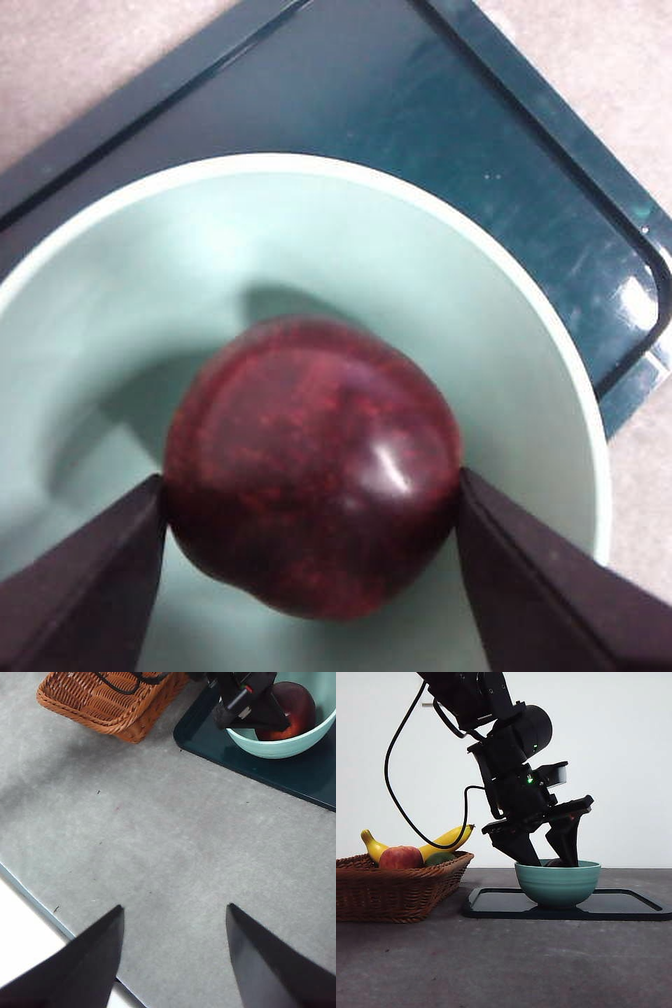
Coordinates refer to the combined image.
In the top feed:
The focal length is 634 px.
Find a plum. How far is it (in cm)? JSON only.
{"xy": [316, 467], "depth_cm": 10.4}
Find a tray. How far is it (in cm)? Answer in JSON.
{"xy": [485, 126], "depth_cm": 19.8}
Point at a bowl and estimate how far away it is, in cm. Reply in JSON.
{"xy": [66, 352], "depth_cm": 13.5}
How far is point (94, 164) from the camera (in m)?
0.178
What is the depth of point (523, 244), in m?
0.192
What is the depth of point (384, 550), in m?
0.105
